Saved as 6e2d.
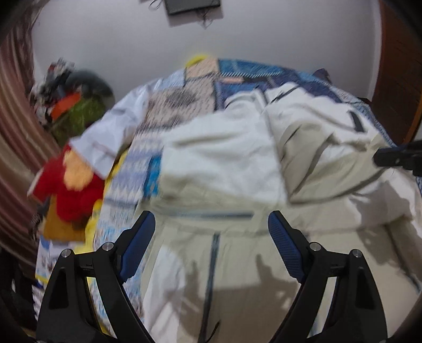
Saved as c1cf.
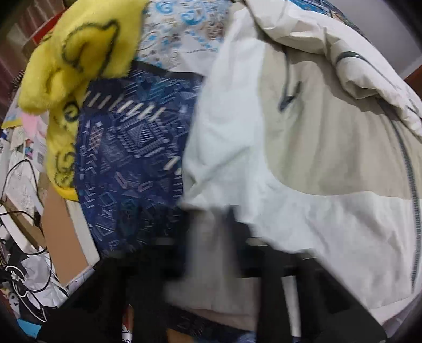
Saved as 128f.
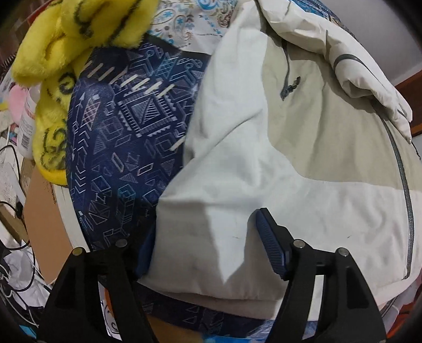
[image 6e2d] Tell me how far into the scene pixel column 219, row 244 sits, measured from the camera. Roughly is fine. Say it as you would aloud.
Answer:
Twenty-five centimetres
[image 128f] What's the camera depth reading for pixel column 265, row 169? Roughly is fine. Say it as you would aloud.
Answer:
Eleven centimetres
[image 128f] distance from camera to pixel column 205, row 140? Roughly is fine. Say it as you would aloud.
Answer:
Ten centimetres
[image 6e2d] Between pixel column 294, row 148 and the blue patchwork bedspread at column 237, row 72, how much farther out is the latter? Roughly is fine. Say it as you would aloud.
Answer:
Thirty-three centimetres
